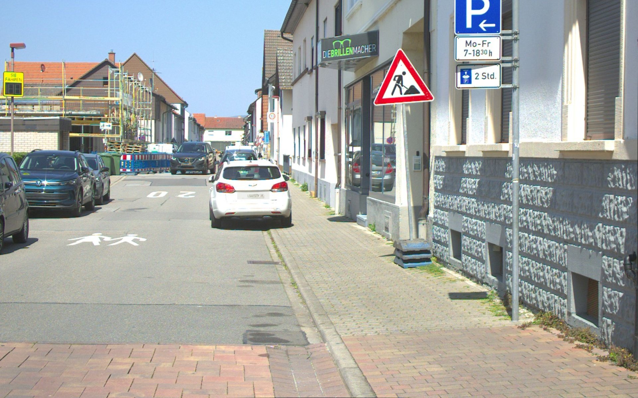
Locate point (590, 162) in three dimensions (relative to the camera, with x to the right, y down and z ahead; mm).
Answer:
(2200, -264, 9149)

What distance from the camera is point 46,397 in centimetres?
752

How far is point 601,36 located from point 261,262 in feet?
30.0

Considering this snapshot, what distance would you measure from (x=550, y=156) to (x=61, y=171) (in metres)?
20.2

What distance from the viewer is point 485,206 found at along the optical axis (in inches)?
515

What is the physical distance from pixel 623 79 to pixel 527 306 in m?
2.73

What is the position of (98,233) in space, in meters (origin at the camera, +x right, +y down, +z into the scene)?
(-4.43, 0.77, 23.08)

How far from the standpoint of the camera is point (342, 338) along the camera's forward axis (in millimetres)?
10150

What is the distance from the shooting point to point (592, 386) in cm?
750

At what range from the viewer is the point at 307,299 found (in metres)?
13.0

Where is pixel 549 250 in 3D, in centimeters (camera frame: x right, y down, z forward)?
(212, 51, 1038)

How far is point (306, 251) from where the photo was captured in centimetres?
1904

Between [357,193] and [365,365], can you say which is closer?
[365,365]

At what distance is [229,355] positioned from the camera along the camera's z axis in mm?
9338

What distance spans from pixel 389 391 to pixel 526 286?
117 inches

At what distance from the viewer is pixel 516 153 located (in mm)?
11495

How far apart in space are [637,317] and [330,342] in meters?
2.92

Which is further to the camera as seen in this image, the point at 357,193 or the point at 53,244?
the point at 357,193

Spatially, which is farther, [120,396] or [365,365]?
[365,365]

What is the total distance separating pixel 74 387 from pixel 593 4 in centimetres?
521

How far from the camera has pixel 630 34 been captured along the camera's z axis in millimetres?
8271

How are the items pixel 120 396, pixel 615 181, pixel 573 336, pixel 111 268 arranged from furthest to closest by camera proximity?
pixel 111 268 → pixel 573 336 → pixel 615 181 → pixel 120 396

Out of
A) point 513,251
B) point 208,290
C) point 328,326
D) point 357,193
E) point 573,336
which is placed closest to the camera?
point 573,336
